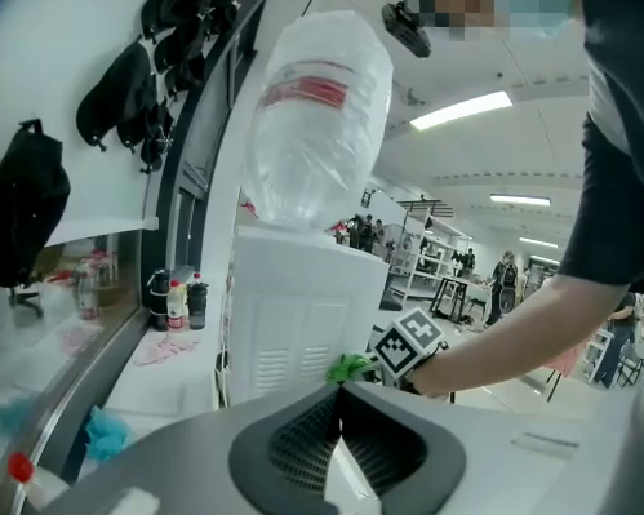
- Where along the depth axis is the dispenser at x=306, y=332, counting from the camera? No need to be exact. Use a full sentence.
- The depth of the dispenser at x=306, y=332 is 0.3 metres.
- Does the point at x=416, y=252 sit beyond the 2 metres mark from the camera?
- Yes.
- Please tell me the depth of the point at x=472, y=186 as seen from the camera. No need to be exact. Use a full sentence.
- Judging by eye, the point at x=472, y=186 is 3.4 metres from the camera.
- Which is farther away in this picture, the point at x=294, y=276 or the point at x=194, y=285? Use a full sentence.
- Out of the point at x=294, y=276 and the point at x=194, y=285, the one further from the camera is the point at x=194, y=285.
- How far is the point at x=368, y=242 away from the dispenser at x=306, y=332? No need to be exact. Use a full sentence.
- As the crow flies, the point at x=368, y=242 to the dispenser at x=306, y=332 is 3.9 metres.
- dist the point at x=479, y=263 to the point at x=416, y=252? No need to be exact. Use a full sentence.
- distance from the point at x=479, y=263 to the point at x=416, y=252 is roughly 2.3 metres
- The point at x=212, y=293 and the point at x=368, y=242: which of them is farther from the lens? Use a full sentence.
- Depth comparison of the point at x=212, y=293 and the point at x=368, y=242: the farther is the point at x=368, y=242.
- If I'm looking through this camera, how far away is the point at x=479, y=263? No need to be exact. Use a full sentence.
- Relative to the camera, the point at x=479, y=263 sits at a depth of 4.2 metres.
